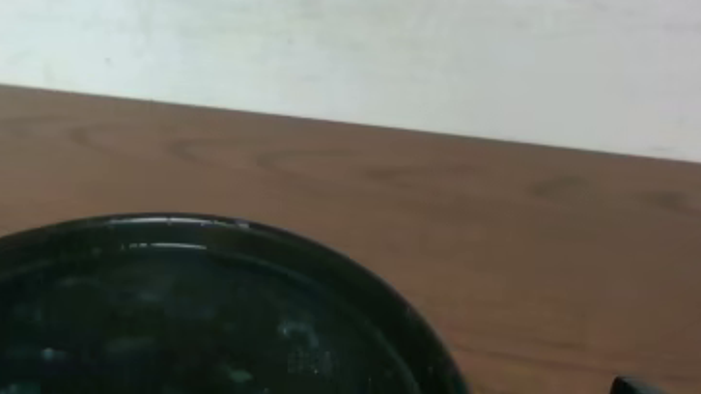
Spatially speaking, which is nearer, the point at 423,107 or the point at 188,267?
the point at 188,267

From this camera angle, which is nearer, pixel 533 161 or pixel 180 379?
pixel 180 379

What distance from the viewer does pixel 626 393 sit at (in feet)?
0.30

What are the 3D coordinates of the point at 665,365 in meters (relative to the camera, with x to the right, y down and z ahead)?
(0.167, 0.091, 0.353)

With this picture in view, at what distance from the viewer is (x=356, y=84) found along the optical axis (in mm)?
615

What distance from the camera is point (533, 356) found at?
354 mm

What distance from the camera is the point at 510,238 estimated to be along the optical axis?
45.7 cm

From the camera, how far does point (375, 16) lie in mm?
582

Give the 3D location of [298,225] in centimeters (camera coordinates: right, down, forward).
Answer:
(-4.0, 2.1, 46.4)

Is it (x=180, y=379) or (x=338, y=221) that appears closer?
(x=180, y=379)

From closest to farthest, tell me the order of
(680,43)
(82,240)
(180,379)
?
(180,379) → (82,240) → (680,43)

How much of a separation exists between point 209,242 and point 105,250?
0.236 feet

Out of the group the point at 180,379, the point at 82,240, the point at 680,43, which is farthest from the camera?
the point at 680,43

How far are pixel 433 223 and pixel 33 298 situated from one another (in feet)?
0.92

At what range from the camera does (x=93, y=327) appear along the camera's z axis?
35.1 centimetres

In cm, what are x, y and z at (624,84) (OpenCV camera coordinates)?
(22.9, -9.5, 55.5)

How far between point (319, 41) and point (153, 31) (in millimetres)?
184

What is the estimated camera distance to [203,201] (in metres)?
0.49

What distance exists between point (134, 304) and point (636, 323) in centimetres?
29.7

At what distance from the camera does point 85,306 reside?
36.5 centimetres

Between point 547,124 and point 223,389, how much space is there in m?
0.40

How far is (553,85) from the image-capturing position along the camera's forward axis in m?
0.57

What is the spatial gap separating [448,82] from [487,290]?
0.818 feet
